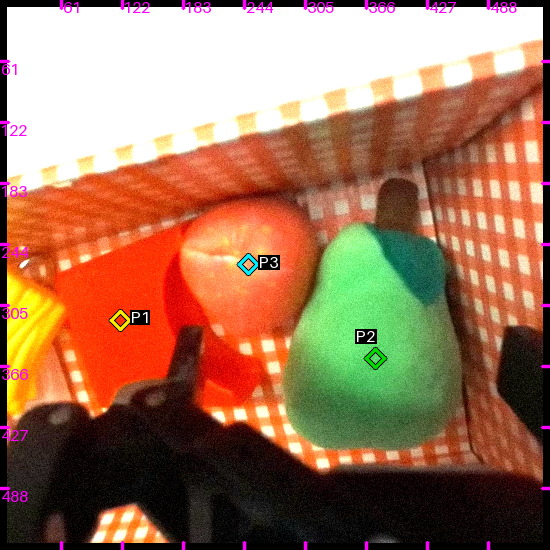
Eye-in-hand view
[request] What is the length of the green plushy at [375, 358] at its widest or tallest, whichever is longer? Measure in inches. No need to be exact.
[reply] 3
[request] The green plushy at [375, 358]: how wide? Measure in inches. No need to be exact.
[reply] 2
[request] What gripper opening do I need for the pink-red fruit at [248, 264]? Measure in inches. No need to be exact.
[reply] 2
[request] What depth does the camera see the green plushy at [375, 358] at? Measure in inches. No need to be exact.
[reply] 7
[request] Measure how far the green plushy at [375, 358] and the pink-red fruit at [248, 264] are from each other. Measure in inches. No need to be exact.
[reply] 2
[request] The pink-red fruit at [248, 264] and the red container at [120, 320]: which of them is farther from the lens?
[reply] red container
